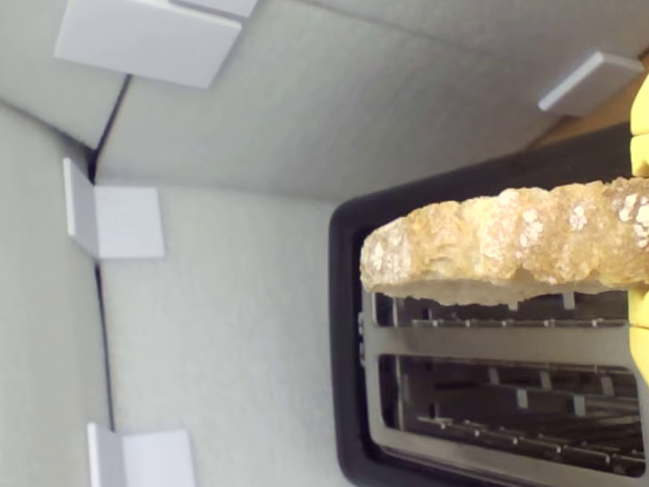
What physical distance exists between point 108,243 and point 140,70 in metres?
0.17

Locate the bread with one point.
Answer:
(580,239)

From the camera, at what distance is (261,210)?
75.7 cm

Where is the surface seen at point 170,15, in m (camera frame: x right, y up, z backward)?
(-0.121, 0.180, -0.516)

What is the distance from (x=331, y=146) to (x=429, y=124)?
0.358 ft

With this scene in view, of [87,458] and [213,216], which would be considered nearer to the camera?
[87,458]

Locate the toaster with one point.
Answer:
(526, 456)

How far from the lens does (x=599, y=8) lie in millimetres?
628

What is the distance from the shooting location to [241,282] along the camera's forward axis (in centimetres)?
70.4

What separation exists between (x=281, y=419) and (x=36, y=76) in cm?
39.4

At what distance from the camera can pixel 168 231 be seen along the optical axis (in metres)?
0.68

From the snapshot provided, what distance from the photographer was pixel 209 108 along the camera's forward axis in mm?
629

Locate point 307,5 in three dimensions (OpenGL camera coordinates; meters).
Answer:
(-0.014, 0.196, -0.547)

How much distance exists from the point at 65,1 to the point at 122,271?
25.3 centimetres

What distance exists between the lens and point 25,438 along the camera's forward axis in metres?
0.46

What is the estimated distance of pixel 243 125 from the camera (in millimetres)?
663

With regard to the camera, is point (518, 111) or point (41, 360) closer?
point (41, 360)

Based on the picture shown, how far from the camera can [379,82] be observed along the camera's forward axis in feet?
2.13
